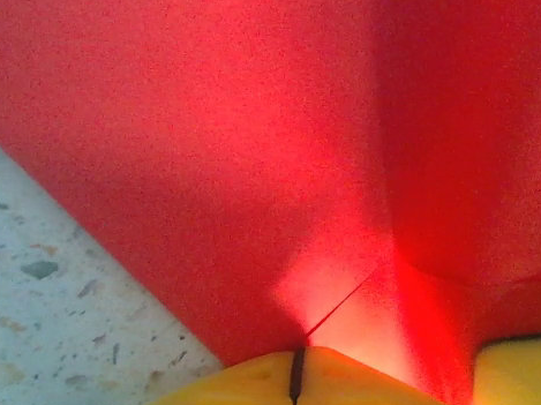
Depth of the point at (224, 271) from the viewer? 7.7 cm
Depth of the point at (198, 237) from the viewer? 7.3 cm
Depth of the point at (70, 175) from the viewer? 6.2 cm
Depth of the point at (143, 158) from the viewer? 6.5 cm
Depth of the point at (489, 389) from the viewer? 6.6 cm
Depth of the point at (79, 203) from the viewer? 6.3 cm
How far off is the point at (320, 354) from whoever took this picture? 8.4 cm
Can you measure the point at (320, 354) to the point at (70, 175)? 5.4 cm
